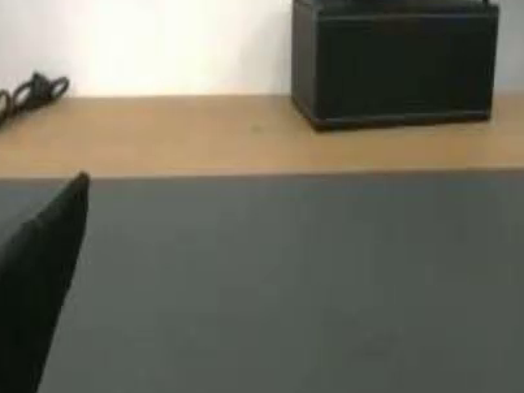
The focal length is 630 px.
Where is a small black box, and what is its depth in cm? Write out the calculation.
Location: (398, 57)
Edges: (291, 63), (494, 60)
Size in the image = √((494 - 291)² + (63 - 60)²) = 203 px
Real size ≈ 21.7 cm
Distance = focal length · real size / size in the image = 630 · 21.7 / 203 = 67.3 cm
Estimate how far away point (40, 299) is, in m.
0.11
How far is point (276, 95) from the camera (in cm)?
79.1
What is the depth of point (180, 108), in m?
0.73
